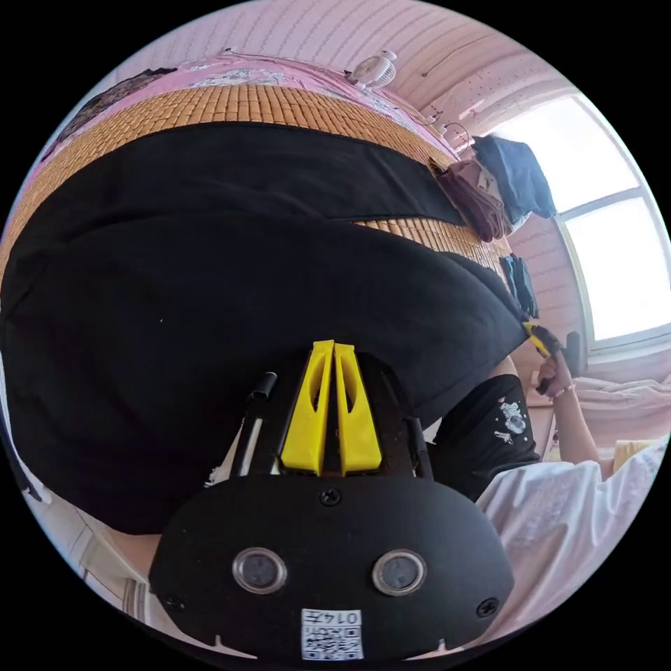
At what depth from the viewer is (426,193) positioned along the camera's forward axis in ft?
1.191

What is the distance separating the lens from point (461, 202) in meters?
0.419

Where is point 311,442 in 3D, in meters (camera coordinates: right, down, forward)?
(-0.010, 0.036, 0.066)

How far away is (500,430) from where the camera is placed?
252 mm

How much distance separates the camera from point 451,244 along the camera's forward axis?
0.370 m

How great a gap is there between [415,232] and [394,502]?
1.256 feet

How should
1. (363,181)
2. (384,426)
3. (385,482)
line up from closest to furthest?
(385,482), (384,426), (363,181)

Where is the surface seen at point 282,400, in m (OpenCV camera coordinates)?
(-0.025, 0.025, 0.082)

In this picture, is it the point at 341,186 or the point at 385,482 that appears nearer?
the point at 385,482

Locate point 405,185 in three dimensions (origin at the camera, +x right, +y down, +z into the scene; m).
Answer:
(0.145, -0.337, 0.327)

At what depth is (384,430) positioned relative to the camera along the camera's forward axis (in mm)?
71

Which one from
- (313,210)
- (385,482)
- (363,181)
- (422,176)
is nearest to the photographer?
(385,482)

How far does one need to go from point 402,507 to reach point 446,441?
0.362m

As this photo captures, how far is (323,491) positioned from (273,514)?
1.6cm

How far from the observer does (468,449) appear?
266mm

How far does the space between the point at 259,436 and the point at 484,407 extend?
39.6cm

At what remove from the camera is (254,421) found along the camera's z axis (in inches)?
2.83

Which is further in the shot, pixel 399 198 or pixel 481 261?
pixel 481 261

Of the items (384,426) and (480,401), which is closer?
(384,426)

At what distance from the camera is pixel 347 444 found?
6.6 centimetres

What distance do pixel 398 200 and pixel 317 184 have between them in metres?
0.165

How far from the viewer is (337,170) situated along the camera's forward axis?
0.812 feet

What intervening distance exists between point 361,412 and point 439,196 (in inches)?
22.89
